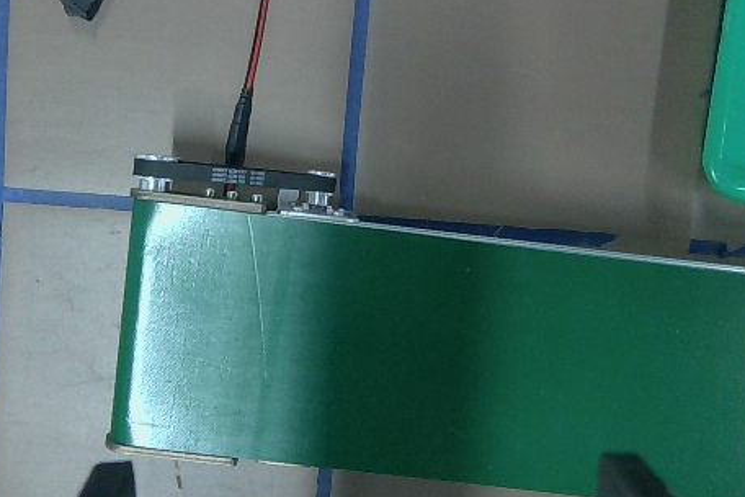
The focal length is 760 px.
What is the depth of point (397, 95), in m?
0.513
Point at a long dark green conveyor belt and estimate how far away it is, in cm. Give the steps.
Location: (368, 347)
Edges: (464, 479), (489, 241)
Size in the image = √((489 - 464)² + (479 - 241)²) = 239 px
Real size ≈ 14.5 cm
Depth = focal length × real size / size in the image = 760 × 14.5 / 239 = 46.1 cm
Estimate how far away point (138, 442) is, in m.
0.455
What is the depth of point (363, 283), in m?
0.449
